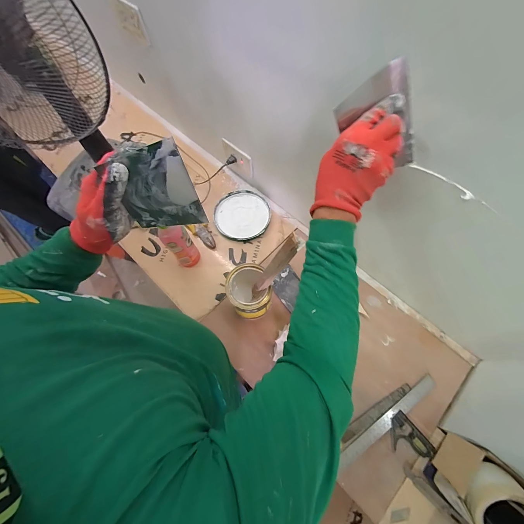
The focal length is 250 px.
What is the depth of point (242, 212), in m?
0.743
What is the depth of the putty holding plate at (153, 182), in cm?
33.0
